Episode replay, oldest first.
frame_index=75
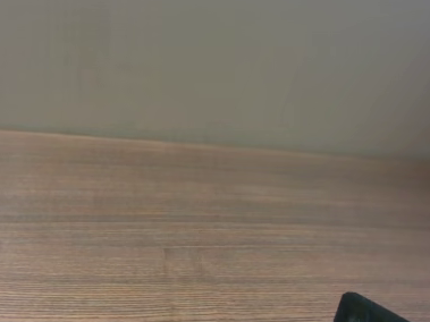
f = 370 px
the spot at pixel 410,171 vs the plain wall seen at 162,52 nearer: The plain wall seen at 162,52
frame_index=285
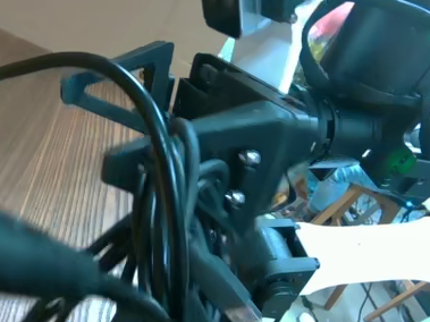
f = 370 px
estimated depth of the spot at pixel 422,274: 0.44 m
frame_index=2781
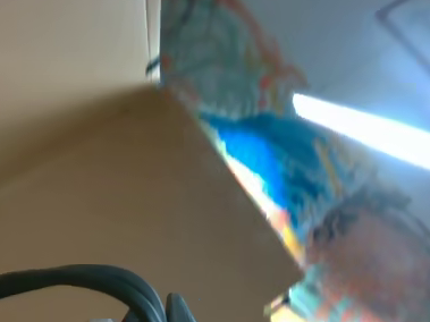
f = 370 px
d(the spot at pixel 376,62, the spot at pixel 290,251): 1.76 m
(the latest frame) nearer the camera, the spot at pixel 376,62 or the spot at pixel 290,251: The spot at pixel 290,251
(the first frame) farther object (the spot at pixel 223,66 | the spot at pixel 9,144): The spot at pixel 223,66
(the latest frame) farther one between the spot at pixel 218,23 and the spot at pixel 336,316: The spot at pixel 218,23
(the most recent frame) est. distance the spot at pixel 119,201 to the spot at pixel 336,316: 1.97 m
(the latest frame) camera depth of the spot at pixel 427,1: 1.91 m
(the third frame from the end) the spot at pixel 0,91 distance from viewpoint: 0.54 m
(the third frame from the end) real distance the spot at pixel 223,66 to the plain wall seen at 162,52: 0.10 m
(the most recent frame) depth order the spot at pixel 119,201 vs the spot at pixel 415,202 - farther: The spot at pixel 415,202
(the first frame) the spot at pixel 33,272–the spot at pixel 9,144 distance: 0.27 m
